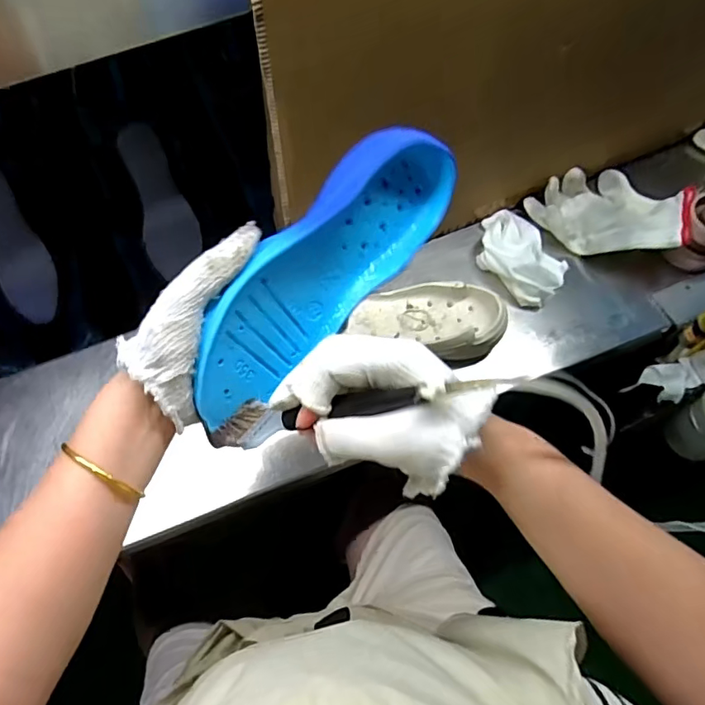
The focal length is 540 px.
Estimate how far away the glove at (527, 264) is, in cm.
63.2
